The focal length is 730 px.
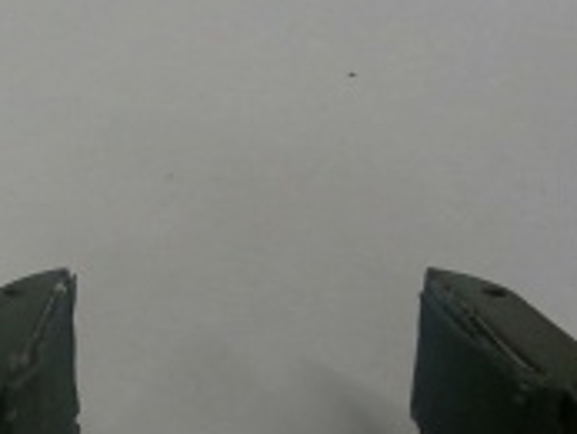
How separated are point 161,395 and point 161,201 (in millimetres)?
42

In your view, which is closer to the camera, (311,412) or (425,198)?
(311,412)

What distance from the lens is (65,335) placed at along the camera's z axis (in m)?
0.085

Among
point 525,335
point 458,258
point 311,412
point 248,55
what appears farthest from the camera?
point 248,55

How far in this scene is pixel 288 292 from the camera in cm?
13.5

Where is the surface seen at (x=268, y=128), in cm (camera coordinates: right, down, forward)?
(-0.5, -1.9, 16.0)

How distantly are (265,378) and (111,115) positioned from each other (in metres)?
0.070

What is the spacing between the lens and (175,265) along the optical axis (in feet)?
0.446

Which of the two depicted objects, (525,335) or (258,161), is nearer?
(525,335)

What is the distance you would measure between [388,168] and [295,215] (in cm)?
2.3

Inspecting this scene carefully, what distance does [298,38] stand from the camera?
179mm

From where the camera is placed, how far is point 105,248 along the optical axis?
13.7cm

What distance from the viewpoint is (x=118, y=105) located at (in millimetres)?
160

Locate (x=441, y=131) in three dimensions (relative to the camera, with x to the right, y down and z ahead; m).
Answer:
(0.032, -0.018, 0.164)

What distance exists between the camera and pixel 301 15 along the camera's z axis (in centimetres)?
18.4

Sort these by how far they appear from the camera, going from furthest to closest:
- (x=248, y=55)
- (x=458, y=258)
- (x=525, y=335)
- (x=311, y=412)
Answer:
(x=248, y=55), (x=458, y=258), (x=311, y=412), (x=525, y=335)

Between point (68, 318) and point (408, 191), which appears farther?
point (408, 191)

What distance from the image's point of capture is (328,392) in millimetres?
123

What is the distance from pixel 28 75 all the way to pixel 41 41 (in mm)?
12

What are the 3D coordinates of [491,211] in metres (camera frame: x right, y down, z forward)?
(0.039, -0.001, 0.151)

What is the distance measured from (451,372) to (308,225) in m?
0.060

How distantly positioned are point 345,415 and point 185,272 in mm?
39

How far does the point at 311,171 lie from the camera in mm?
153
